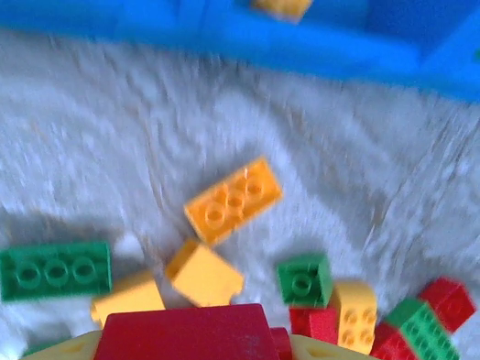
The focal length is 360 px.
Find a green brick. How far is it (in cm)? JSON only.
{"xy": [47, 270], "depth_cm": 21.4}
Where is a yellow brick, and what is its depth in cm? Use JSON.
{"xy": [200, 275], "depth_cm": 22.7}
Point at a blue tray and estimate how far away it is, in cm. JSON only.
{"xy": [420, 43], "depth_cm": 21.8}
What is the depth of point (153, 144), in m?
0.24
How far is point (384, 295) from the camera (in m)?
0.30
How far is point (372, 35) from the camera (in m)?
0.26
